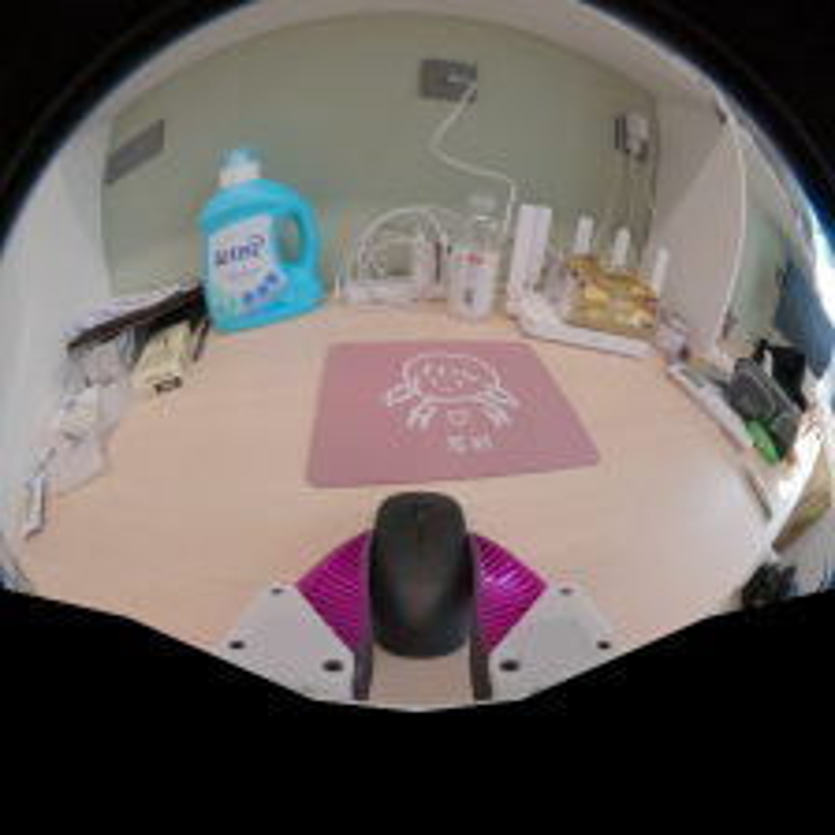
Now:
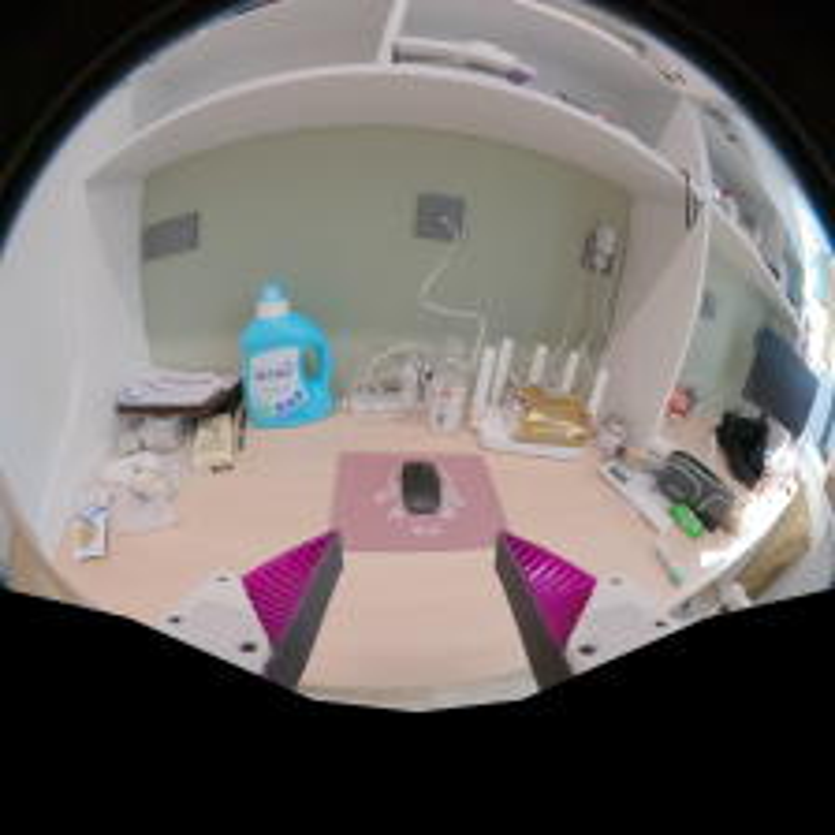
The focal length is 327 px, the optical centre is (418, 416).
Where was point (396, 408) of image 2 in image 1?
[407, 291]
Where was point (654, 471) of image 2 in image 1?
[720, 382]
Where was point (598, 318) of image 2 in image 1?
[637, 206]
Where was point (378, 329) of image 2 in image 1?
[377, 199]
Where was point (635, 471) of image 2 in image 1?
[703, 378]
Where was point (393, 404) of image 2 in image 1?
[401, 287]
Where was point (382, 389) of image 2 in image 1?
[385, 273]
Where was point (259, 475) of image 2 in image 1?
[215, 386]
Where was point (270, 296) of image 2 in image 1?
[236, 160]
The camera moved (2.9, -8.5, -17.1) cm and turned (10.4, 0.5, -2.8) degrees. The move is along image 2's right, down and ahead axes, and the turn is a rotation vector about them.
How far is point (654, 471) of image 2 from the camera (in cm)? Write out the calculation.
Same point in image 1: (720, 382)
Lens distortion: too large to triangulate
Depth by eye ≈ 57.1 cm
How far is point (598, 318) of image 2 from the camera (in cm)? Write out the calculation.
Same point in image 1: (637, 206)
Lens distortion: too large to triangulate
Depth by eye ≈ 68.0 cm
